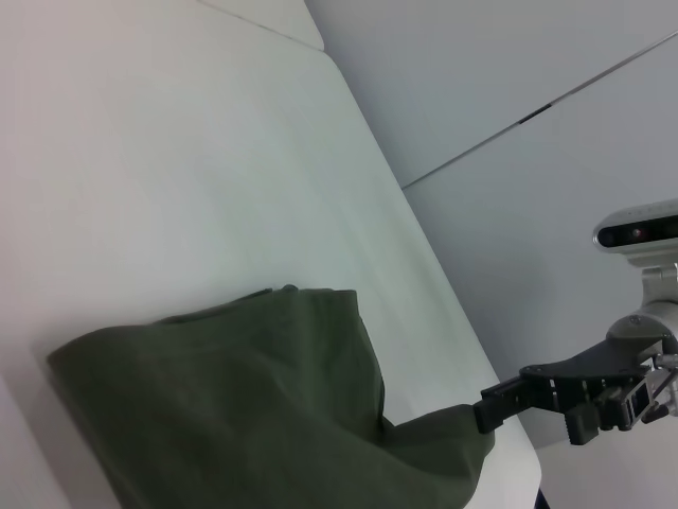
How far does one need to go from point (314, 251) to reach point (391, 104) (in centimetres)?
35.5

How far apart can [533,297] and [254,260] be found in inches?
17.90

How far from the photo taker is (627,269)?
743 mm

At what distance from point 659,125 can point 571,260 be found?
17.3 cm

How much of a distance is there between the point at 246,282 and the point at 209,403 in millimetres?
141

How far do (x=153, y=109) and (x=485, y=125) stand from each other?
18.30 inches

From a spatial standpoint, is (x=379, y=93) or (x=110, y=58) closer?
(x=110, y=58)

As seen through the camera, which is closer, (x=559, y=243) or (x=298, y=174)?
(x=298, y=174)

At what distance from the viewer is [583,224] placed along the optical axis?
0.754 meters

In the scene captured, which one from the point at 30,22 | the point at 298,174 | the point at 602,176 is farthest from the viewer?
the point at 602,176

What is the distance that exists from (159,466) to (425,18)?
66.3cm

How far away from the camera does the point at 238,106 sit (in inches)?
21.27

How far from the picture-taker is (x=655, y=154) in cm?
71.3

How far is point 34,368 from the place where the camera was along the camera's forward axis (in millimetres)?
271

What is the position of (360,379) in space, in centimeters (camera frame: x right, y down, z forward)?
(2.0, 8.5, 45.3)

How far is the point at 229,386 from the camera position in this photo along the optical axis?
31.4 cm

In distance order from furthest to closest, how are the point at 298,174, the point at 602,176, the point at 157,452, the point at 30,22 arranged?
1. the point at 602,176
2. the point at 298,174
3. the point at 30,22
4. the point at 157,452

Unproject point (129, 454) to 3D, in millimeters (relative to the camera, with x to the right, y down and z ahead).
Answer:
(-84, 81, 270)

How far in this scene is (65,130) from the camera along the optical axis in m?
0.351

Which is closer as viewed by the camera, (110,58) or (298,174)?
(110,58)

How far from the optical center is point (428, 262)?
2.531 ft

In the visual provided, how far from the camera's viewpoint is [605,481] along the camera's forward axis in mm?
821

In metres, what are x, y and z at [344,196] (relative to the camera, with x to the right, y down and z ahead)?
(0.013, -0.062, 0.645)
